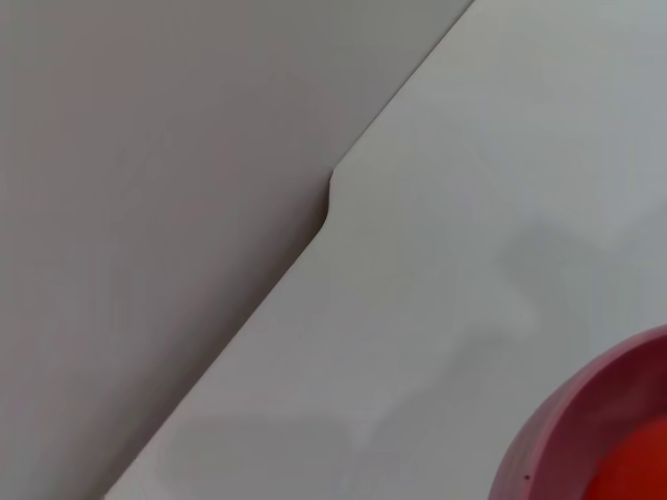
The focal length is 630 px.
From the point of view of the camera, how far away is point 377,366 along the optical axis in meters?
0.375

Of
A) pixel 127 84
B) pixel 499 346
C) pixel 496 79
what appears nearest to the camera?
pixel 127 84

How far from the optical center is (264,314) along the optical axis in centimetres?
40.7

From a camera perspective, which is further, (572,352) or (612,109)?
(612,109)

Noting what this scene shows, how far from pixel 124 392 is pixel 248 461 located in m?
0.084

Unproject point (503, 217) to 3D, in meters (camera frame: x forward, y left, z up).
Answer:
(0.424, -0.118, 0.024)

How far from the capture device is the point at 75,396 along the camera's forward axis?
1.116 ft

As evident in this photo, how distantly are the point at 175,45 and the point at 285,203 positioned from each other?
15.4 centimetres

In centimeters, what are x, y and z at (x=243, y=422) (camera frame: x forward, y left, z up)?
(36.7, 4.8, -9.8)

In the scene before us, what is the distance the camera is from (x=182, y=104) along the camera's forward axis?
1.049 feet

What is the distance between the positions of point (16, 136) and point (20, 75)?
24 mm

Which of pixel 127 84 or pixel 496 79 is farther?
pixel 496 79

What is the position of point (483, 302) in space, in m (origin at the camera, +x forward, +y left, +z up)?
(0.390, -0.096, -0.031)

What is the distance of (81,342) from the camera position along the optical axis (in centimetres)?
32.7

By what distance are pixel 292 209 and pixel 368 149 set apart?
80 millimetres

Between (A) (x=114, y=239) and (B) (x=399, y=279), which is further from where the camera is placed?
(B) (x=399, y=279)

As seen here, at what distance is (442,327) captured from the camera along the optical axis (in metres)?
0.384

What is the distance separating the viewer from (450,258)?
1.348ft

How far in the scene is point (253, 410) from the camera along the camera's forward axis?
0.370 metres

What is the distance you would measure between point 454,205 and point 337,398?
0.158 m

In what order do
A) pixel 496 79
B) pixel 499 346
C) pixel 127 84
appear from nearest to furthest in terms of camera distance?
pixel 127 84
pixel 499 346
pixel 496 79

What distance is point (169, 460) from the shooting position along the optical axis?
36.1 centimetres

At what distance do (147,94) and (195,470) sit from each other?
0.204 metres
